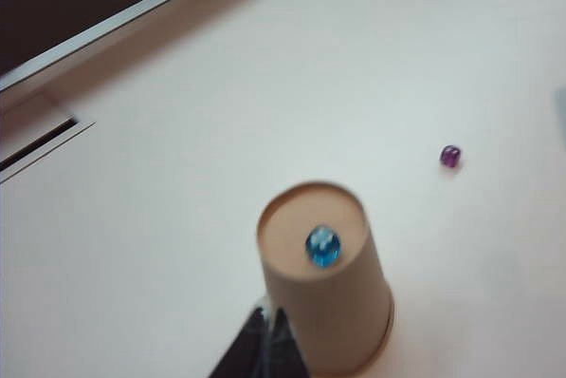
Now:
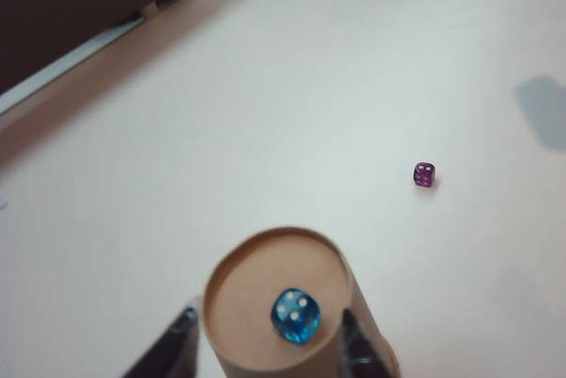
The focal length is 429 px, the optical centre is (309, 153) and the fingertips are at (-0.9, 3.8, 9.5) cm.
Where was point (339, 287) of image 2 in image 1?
[357, 232]
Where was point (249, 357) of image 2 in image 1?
[285, 267]
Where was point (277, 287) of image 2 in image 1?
[312, 223]
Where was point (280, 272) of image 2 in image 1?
[316, 213]
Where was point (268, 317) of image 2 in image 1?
[304, 243]
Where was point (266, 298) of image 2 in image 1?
[304, 229]
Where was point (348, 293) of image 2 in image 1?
[363, 238]
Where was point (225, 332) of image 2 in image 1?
[271, 247]
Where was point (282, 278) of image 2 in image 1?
[317, 218]
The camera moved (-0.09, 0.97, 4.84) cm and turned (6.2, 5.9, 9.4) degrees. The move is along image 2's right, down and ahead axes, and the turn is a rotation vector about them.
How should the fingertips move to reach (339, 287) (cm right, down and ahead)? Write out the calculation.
Same point in image 1: (357, 232)
Lens distortion: small
Corrected for the turn = (357, 232) rotated by (-6.2, -5.9, -9.4) degrees = (330, 275)
Parallax in y = 275 − 287 = -12 px
Pixels from centre = 275 − 153 = 122 px
Depth = (focal length × move down − pixels from centre × move ahead) ÷ parallax = (429 × 0.97 − 122 × 4.84) ÷ (-12) = (416.13 − 590.48) ÷ (-12) = -174.35 ÷ (-12) = 14.5 cm
Right of the camera = (x − centre x) × depth ÷ focal length = (339 − 309) × 14.5 ÷ 429 = 1.0 cm
Down from the camera = (y − centre y) × depth ÷ focal length = (287 − 153) × 14.5 ÷ 429 = 4.5 cm
Offset = (right, down, depth) − fingertips = (1.0, 4.5, 14.5) − (-0.9, 3.8, 9.5) = (1.9, 0.7, 5.0) cm
Would the fingertips close on that exact spot? no
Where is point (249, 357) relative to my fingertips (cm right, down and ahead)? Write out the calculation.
Same point in image 1: (285, 267)
Lens distortion: small
Corrected for the turn = (285, 267) rotated by (-6.2, -5.9, -9.4) degrees = (263, 326)
Parallax in y = 326 − 357 = -31 px
Pixels from centre = 326 − 153 = 173 px
Depth = (focal length × move down − pixels from centre × move ahead) ÷ parallax = (429 × 0.97 − 173 × 4.84) ÷ (-31) = (416.13 − 837.32) ÷ (-31) = -421.19 ÷ (-31) = 13.6 cm
Right of the camera = (x − centre x) × depth ÷ focal length = (249 − 309) × 13.6 ÷ 429 = -1.9 cm
Down from the camera = (y − centre y) × depth ÷ focal length = (357 − 153) × 13.6 ÷ 429 = 6.5 cm
Offset = (right, down, depth) − fingertips = (-1.9, 6.5, 13.6) − (-0.9, 3.8, 9.5) = (-1.0, 2.7, 4.1) cm
Would the fingertips close on that exact spot? no
